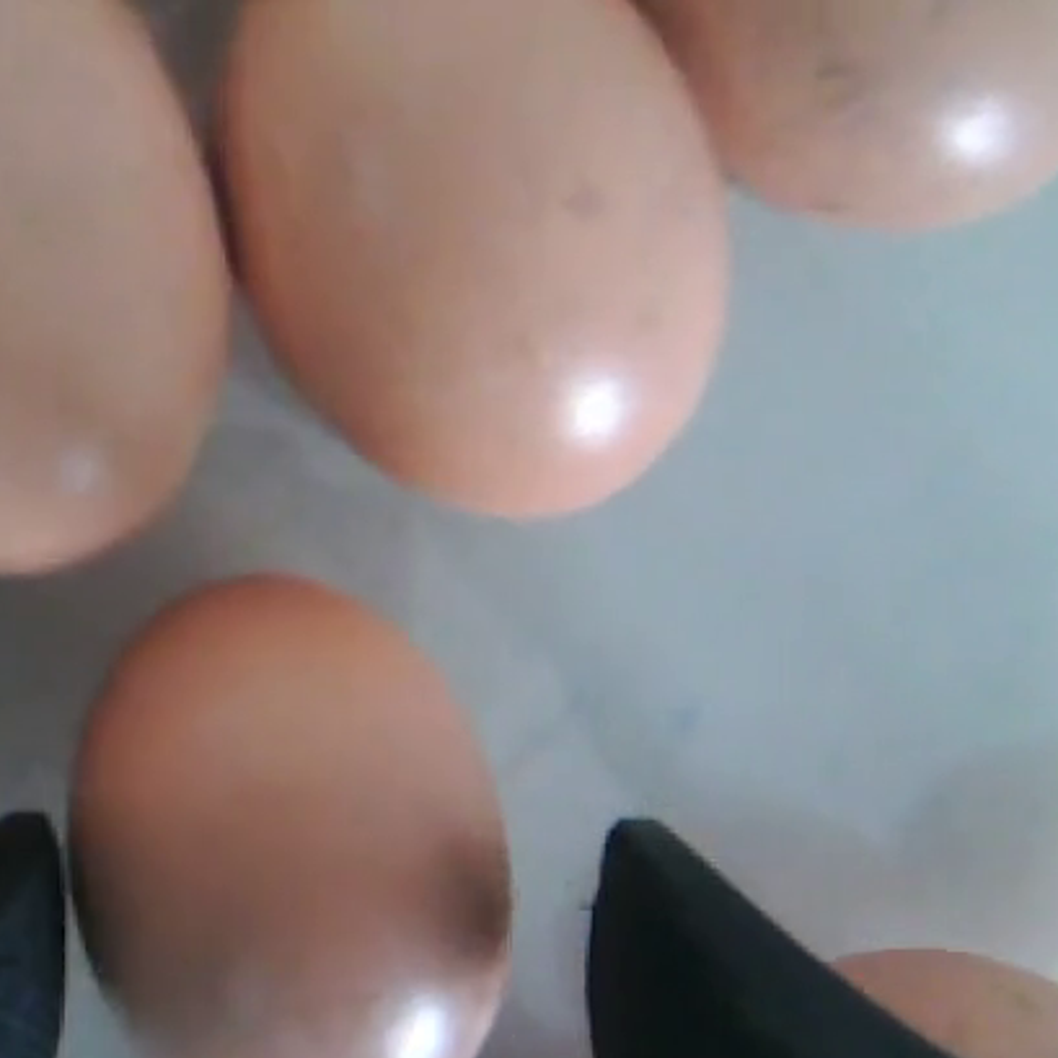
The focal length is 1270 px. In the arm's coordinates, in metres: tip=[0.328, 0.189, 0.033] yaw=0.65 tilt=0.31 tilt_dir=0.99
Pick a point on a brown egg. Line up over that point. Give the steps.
Brown egg: at (291, 880)
Where the gripper would land: (336, 904)
Error right in the picture ≈ -0.009 m
Error up in the picture ≈ 0.010 m
Picture right, in the arm's axes = (cos(yaw), sin(yaw)) = (cos(0.65), sin(0.65)) = (0.796, 0.605)
Picture up, in the arm's axes = (-sin(yaw), cos(yaw)) = (-0.605, 0.796)
Move = error right × picture right + error up × picture up = -0.009 × (0.796, 0.605) + 0.010 × (-0.605, 0.796) = (-0.013, 0.003) m
New position = tip + move = (0.328, 0.189) + (-0.013, 0.003) = (0.315, 0.192) m
Distance to move = √((-0.013)² + 0.003²) = 0.013 m
Already lined up (within 0.02 m)? 0.013 < 0.02, so yes
